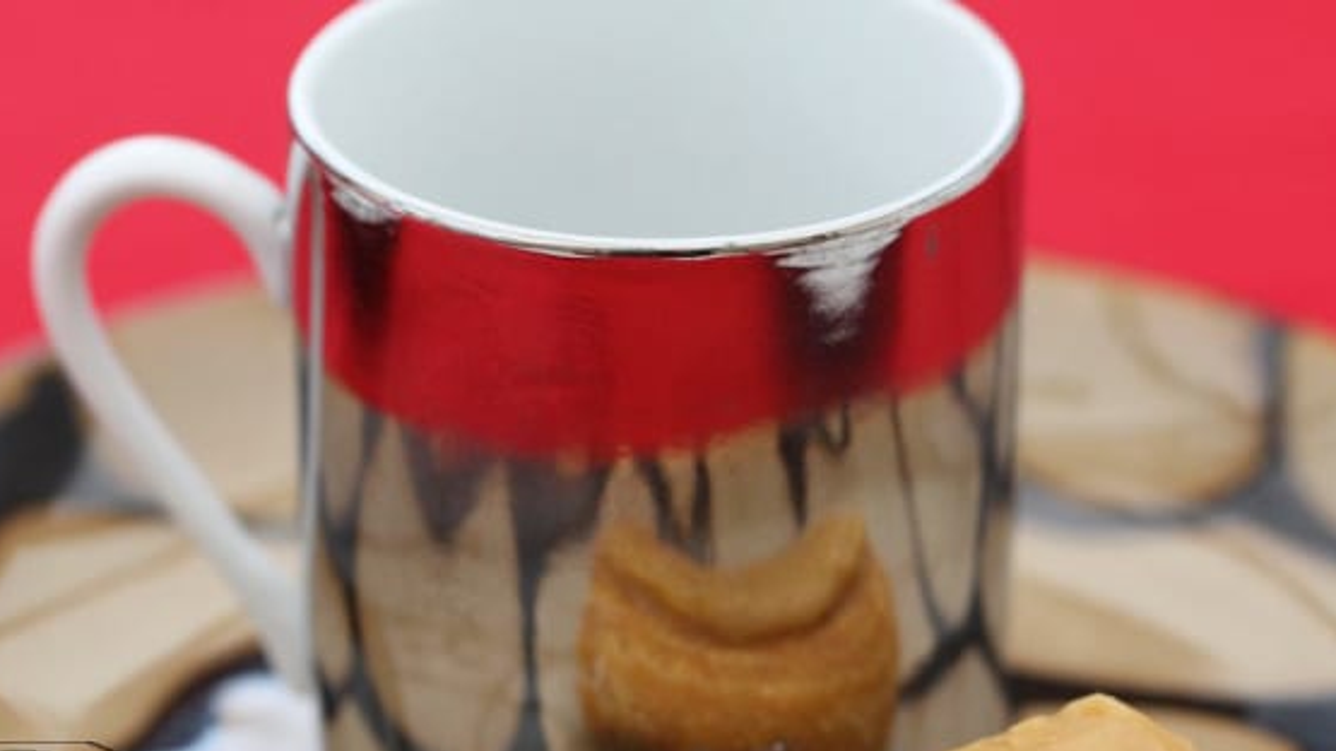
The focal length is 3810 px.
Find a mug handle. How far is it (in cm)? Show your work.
Position in the image: (114, 376)
Opposite edges: (114, 145), (292, 684)
Size in the image = √((292 − 114)² + (684 − 145)²) = 568 px
True size ≈ 5.2 cm
Distance = focal length × true size / size in the image = 3810 × 5.2 / 568 = 34.9 cm
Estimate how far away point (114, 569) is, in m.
0.39
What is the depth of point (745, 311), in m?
0.31
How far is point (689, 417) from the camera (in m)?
0.31
